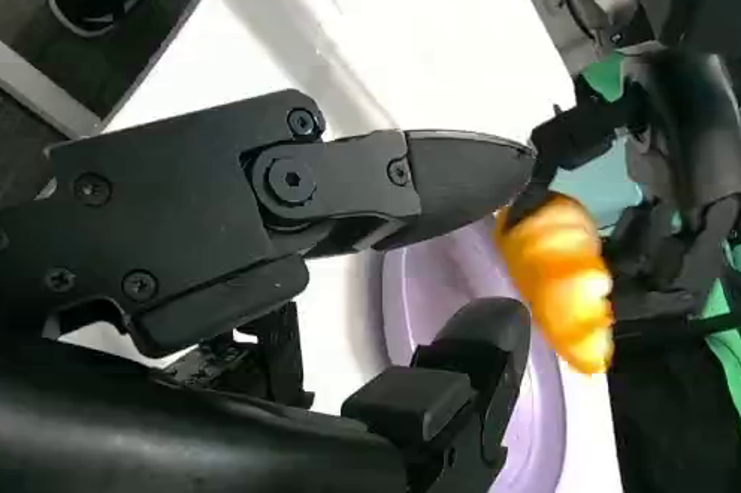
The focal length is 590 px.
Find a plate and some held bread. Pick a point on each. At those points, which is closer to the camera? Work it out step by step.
Plate: at (529, 445), depth ≈ 35.5 cm
Held bread: at (562, 281), depth ≈ 26.0 cm
Depths: 26.0 < 35.5
Closer to the camera: held bread
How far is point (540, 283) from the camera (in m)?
0.264
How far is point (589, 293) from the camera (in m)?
0.258
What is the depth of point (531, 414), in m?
0.370
